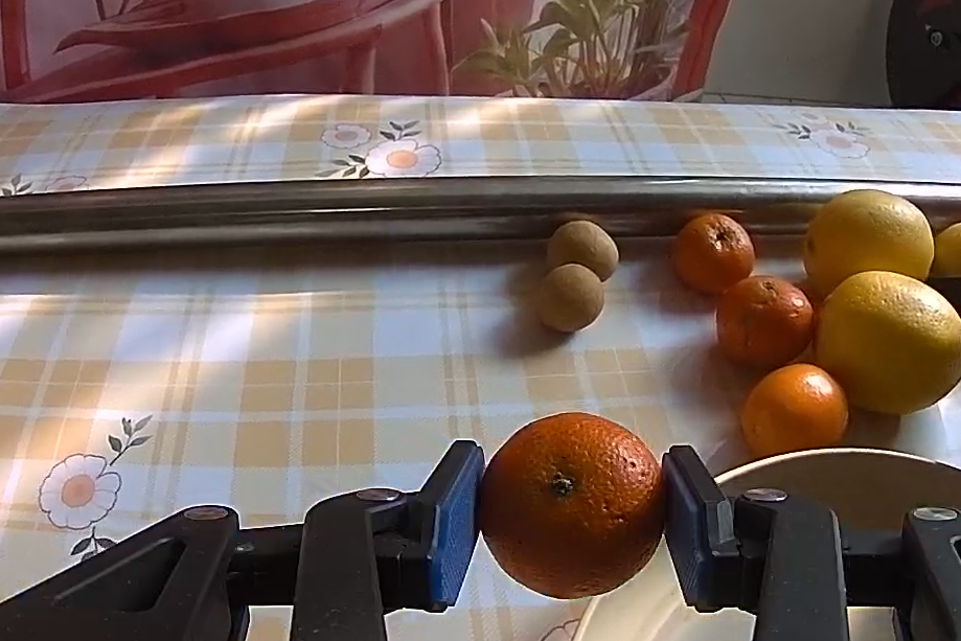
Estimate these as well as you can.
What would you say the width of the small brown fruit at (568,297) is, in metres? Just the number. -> 0.025
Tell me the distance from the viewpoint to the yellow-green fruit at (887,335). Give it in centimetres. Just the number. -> 26.2
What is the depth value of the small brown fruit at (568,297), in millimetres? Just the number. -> 295
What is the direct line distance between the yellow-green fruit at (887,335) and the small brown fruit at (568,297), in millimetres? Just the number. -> 119
